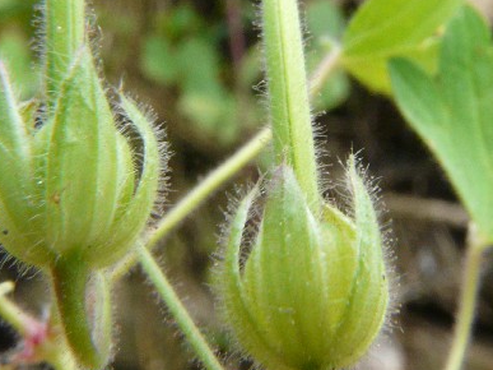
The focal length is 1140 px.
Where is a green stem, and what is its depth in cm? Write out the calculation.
Pixel: (222, 171)
Edges: (112, 278), (342, 51)
Apparent size = sqrt((342 - 112)^2 + (278 - 51)^2) = 323 px
Actual size: about 1.7 cm
Depth = focal length * actual size / apparent size = 1140 * 1.7 / 323 = 6.0 cm
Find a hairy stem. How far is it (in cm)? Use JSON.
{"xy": [217, 368], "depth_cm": 4.4}
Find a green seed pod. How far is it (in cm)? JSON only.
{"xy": [73, 137], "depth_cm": 4.2}
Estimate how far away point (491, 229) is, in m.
0.072
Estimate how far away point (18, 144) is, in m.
0.042
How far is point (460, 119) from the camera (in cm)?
7.4
